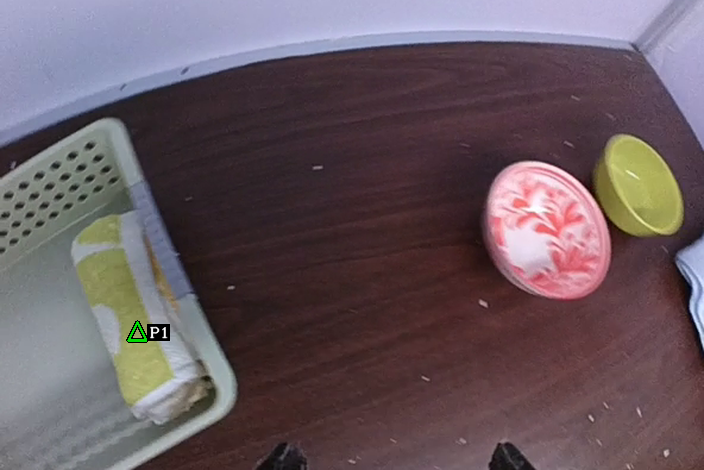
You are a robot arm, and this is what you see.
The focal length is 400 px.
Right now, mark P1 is 194 mm from the gripper tips.
